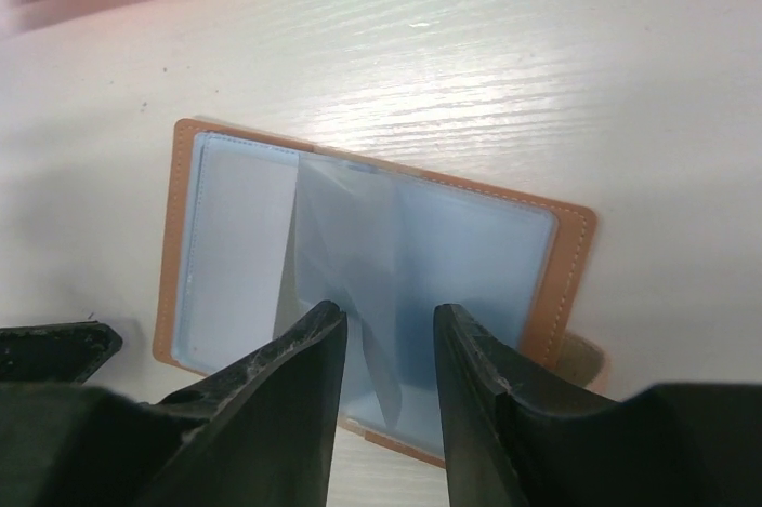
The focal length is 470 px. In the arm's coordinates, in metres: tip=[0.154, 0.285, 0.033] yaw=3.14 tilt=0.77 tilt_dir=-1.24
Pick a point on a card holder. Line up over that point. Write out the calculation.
Card holder: at (461, 249)
Spot straight below the gripper: (404, 302)
Gap right in the image ≈ 0.020 m
Gap up in the image ≈ 0.019 m
Image right, in the arm's axes = (cos(yaw), sin(yaw)) = (cos(3.14), sin(3.14)) = (-1.000, 0.002)
Image up, in the arm's axes = (-sin(yaw), cos(yaw)) = (-0.002, -1.000)
Move = gap right · image right + gap up · image up = 0.020 · (-1.000, 0.002) + 0.019 · (-0.002, -1.000) = (-0.020, -0.019) m
New position = tip + move = (0.154, 0.285) + (-0.020, -0.019) = (0.134, 0.266) m
Distance to move = √((-0.020)² + (-0.019)²) = 0.028 m
Already lined up (within 0.02 m)? 0.028 ≥ 0.02, so no
